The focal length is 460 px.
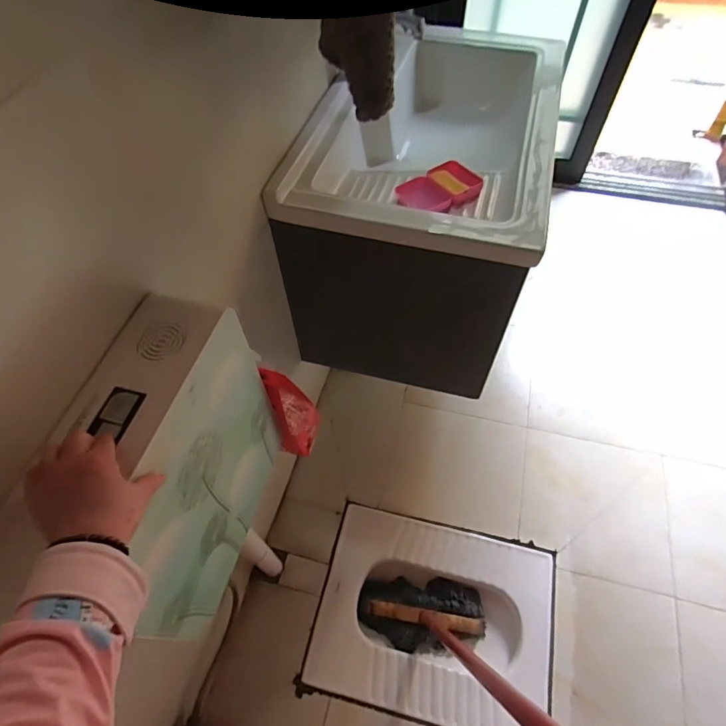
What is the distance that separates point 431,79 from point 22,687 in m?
1.537

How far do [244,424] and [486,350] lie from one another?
578mm

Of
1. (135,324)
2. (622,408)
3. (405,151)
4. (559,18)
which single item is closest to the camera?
(135,324)

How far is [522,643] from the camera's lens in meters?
1.175

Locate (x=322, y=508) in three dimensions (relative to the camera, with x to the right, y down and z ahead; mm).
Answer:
(-116, 422, 1342)

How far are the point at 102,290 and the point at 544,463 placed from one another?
1274 mm

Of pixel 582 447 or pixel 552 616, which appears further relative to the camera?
pixel 582 447

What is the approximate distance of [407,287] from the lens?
1.031m

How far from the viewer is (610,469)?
1.365 metres

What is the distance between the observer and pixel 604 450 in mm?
1397

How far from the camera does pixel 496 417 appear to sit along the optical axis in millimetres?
1480

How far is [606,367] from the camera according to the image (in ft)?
7.143

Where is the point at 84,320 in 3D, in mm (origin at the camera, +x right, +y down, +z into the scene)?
(-315, -48, 526)

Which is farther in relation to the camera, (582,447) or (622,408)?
(622,408)

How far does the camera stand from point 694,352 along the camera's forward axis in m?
1.850

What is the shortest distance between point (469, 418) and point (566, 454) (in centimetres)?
30.3

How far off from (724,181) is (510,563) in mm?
1862

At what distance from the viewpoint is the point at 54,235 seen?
1.599ft

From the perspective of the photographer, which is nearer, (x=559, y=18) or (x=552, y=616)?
(x=552, y=616)

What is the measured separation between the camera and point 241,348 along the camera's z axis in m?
0.626

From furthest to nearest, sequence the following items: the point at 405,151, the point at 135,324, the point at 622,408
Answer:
the point at 622,408 > the point at 405,151 > the point at 135,324

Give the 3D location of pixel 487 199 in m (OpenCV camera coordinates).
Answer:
(0.240, -0.315, 0.891)

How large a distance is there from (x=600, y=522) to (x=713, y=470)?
39.4 cm
